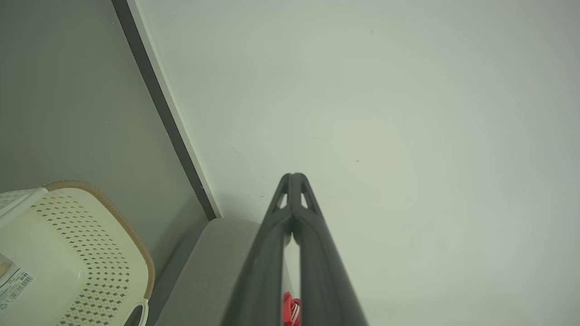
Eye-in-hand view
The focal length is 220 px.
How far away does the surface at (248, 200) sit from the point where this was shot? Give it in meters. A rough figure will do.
about 0.79 meters
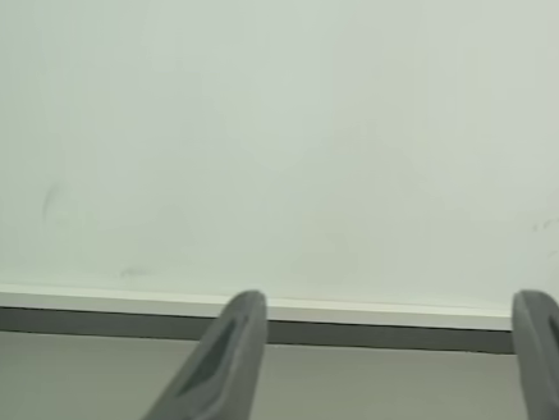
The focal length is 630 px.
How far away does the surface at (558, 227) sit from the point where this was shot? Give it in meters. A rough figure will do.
about 0.69 meters
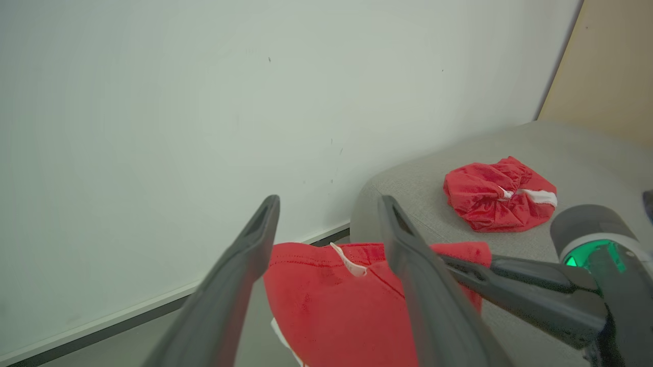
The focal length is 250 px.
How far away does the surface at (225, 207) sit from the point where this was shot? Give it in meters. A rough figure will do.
about 0.59 meters
